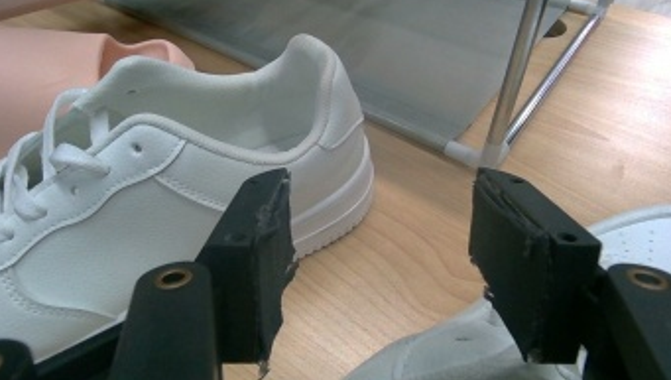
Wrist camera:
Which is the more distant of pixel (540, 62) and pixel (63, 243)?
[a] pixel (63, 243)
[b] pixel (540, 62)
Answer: [b]
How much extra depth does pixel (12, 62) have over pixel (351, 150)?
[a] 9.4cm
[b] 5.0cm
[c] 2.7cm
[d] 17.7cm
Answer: [b]
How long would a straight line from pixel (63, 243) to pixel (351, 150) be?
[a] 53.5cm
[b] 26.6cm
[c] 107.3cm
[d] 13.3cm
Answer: [d]
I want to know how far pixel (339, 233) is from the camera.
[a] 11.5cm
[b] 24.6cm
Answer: [b]
